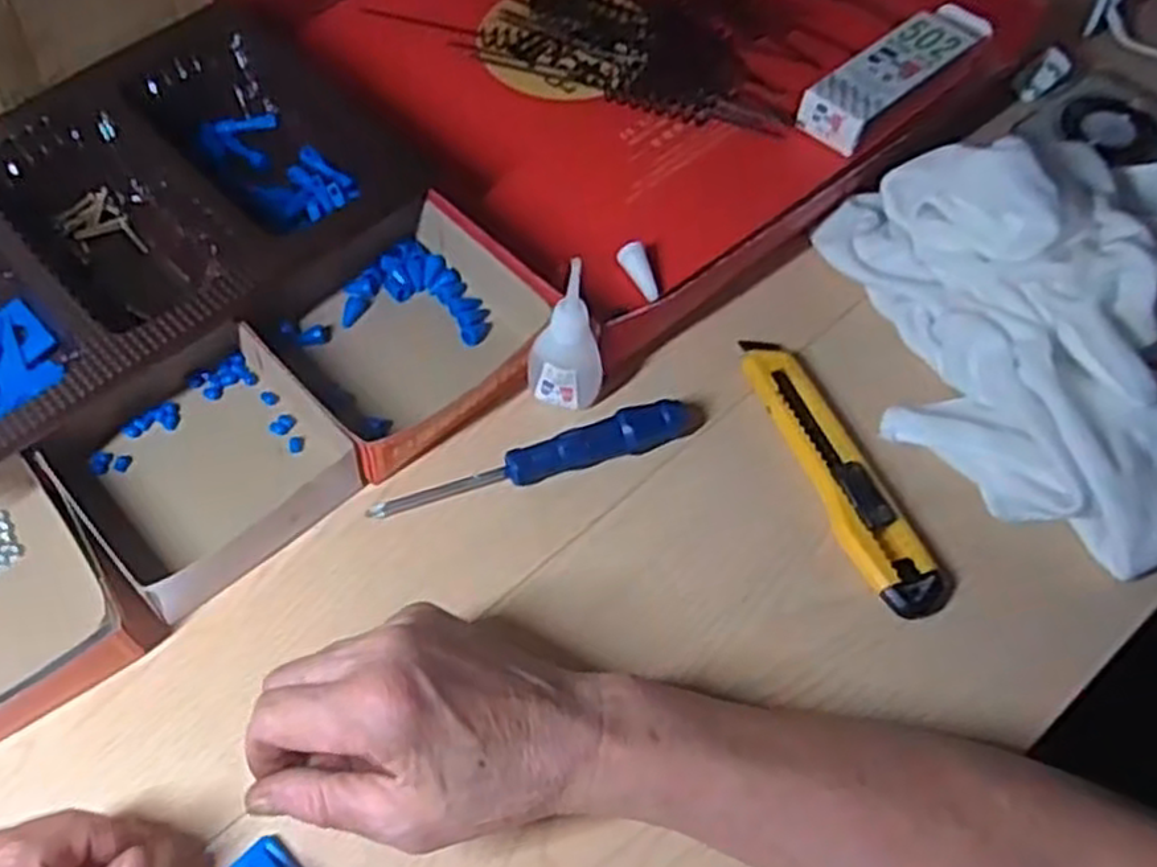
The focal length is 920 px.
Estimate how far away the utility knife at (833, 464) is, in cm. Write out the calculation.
Opposite edges: (744, 341), (933, 615)
Real span across the line of sight ≈ 15.7 cm
Span in the image = sqrt((933 - 744)^2 + (615 - 341)^2) = 333 px
Depth = focal length * real span / span in the image = 920 * 15.7 / 333 = 43.4 cm
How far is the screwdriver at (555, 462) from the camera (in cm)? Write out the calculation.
Opposite edges: (372, 508), (704, 415)
Real span across the line of sight ≈ 16.5 cm
Span in the image = sqrt((704 - 372)^2 + (508 - 415)^2) = 345 px
Depth = focal length * real span / span in the image = 920 * 16.5 / 345 = 44.0 cm
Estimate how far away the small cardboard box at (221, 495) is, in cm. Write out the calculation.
Opposite edges: (108, 554), (318, 402)
Real span across the line of sight ≈ 12.4 cm
Span in the image = sqrt((318 - 108)^2 + (554 - 402)^2) = 259 px
Depth = focal length * real span / span in the image = 920 * 12.4 / 259 = 44.0 cm
